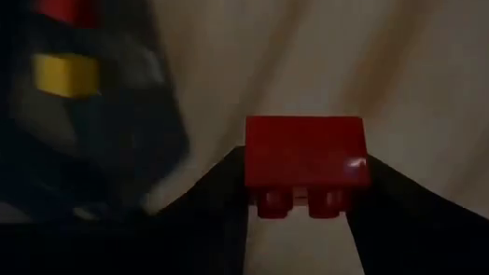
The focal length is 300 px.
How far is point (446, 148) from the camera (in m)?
0.191
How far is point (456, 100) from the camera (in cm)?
18.4
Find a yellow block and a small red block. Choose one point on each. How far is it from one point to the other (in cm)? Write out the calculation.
Yellow block: pixel (63, 75), depth: about 22.9 cm
Small red block: pixel (306, 153), depth: about 7.7 cm
Difference in the image plane: about 17.2 cm
Depth difference = 22.9 - 7.7 = 15.2 cm
Straight-line distance = sqrt(difference in the image plane^2 + depth difference^2) = sqrt(17.2^2 + 15.2^2) = 23.0 cm
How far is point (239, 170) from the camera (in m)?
0.083
